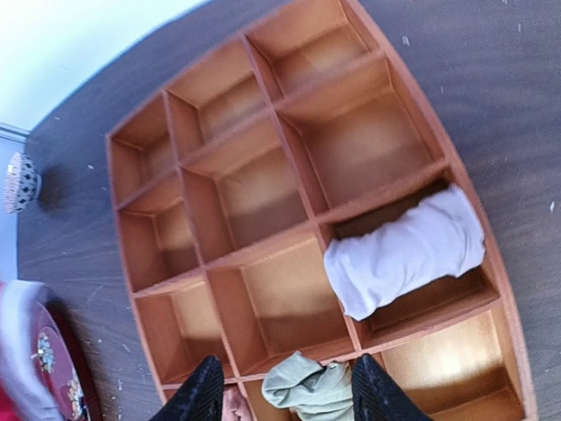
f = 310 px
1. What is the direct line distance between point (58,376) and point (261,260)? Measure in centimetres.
About 43.6 centimetres.
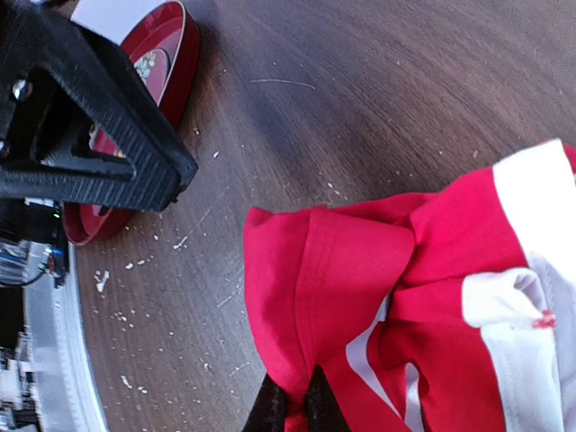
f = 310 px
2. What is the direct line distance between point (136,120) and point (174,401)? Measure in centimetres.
About 18.7 centimetres.
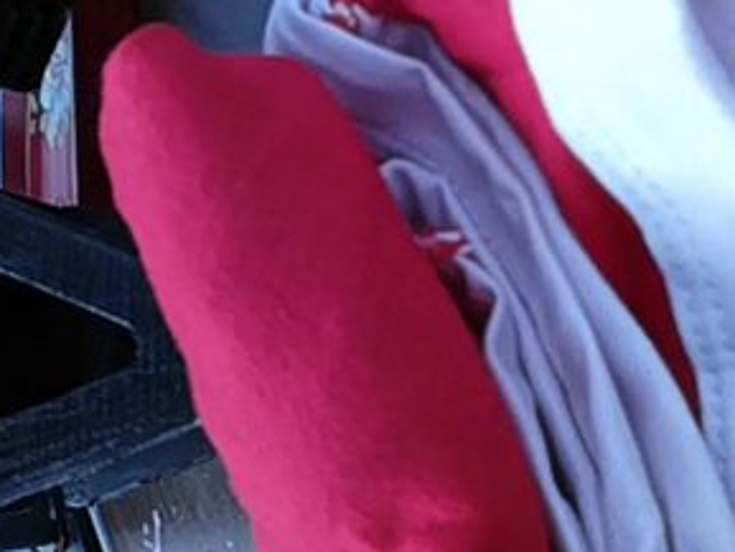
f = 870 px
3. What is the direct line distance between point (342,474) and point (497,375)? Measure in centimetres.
About 1.9 centimetres.
